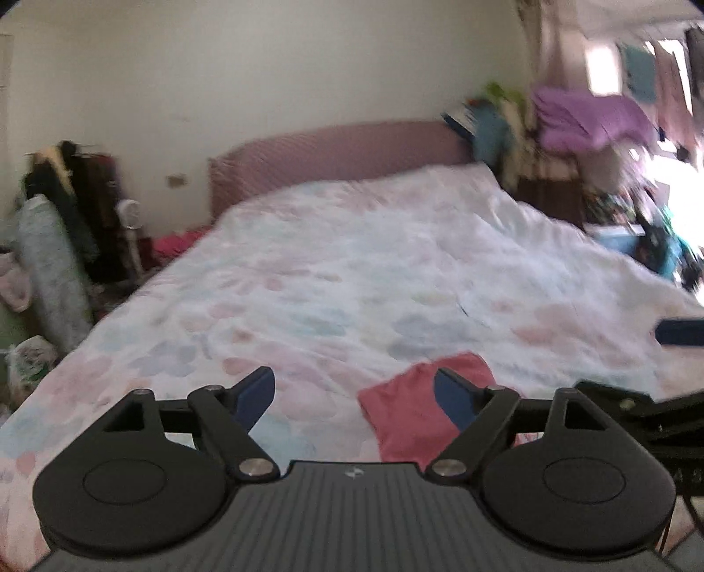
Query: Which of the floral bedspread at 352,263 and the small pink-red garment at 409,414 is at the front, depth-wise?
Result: the small pink-red garment
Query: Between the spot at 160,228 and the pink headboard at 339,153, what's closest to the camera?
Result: the pink headboard at 339,153
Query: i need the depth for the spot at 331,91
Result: 2.13 m
